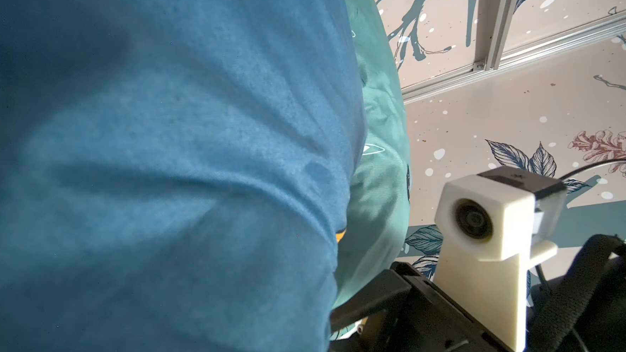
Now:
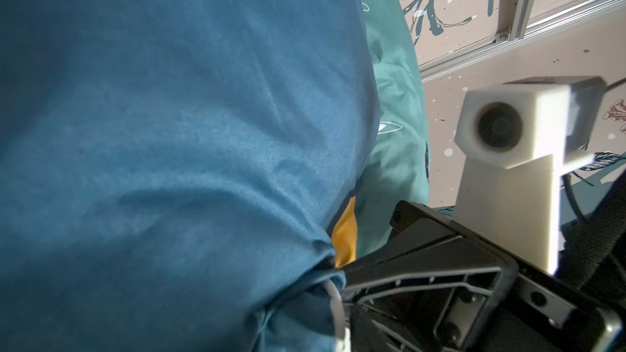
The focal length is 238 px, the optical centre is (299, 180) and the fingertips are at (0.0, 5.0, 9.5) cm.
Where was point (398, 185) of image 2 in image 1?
[379, 206]
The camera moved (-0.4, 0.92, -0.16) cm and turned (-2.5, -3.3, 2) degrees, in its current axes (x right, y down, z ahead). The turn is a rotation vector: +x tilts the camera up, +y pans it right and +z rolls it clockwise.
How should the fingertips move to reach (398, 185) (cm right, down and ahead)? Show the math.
Match in image 1: (379, 206)
Lens distortion: small
With the camera's turn undone = (379, 206) rotated by (2.5, 3.3, -2) degrees = (395, 193)
Disparity in y = 193 - 185 = 8 px, too small to triangulate
Depth ≈ 31.8 cm
Right of the camera = (x - centre x) · depth / focal length = (398 - 299) · 31.8 / 238 = 13.2 cm
Down from the camera = (y - centre y) · depth / focal length = (185 - 180) · 31.8 / 238 = 0.7 cm
From the fingertips = (right, down, depth) - fingertips = (13.2, 0.7, 31.8) - (0.0, 5.0, 9.5) = (13.2, -4.3, 22.3) cm
If I closed now, would that point be between the fingertips? no
